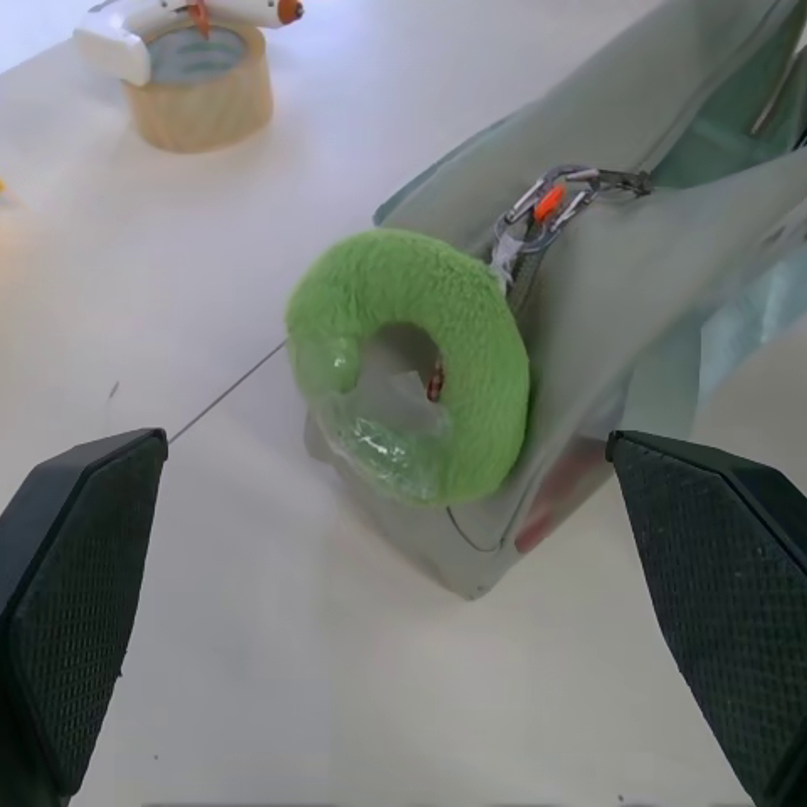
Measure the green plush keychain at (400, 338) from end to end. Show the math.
Real span ≈ 7.4 cm
Endpoints: (357, 235), (467, 499)
Span in the image = √((467 − 357)² + (499 − 235)²) = 286 px
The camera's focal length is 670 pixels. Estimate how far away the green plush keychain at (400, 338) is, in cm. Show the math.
Distance from the camera = focal length × real span ÷ span in the image = 670 × 7.4 ÷ 286 = 17.3 cm
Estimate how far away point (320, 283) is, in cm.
17.1
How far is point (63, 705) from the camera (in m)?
0.067
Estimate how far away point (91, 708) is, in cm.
7.2
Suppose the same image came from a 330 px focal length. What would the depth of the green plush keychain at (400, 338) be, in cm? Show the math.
Distance from the camera = focal length × real span ÷ span in the image = 330 × 7.4 ÷ 286 = 8.5 cm
